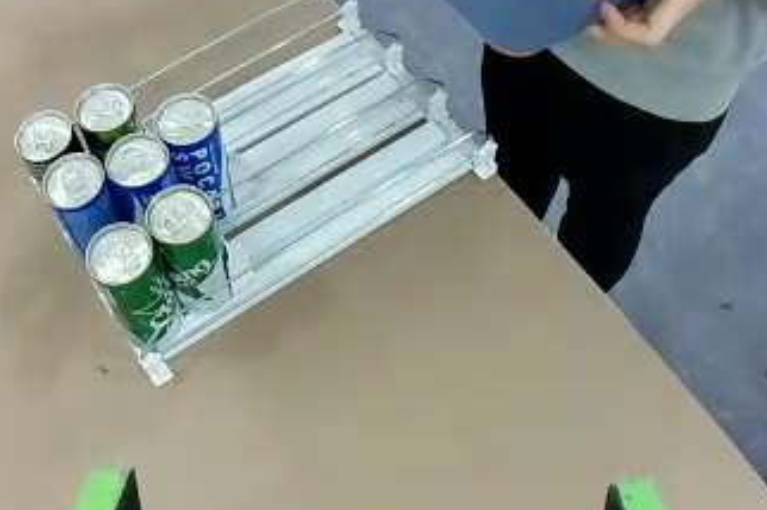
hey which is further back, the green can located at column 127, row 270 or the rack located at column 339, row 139 It's the rack.
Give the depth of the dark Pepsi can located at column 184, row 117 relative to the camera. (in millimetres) 681 millimetres or so.
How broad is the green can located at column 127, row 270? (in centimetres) I'd say 4.9 centimetres.
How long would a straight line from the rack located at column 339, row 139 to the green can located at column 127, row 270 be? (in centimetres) It's about 29.0 centimetres.
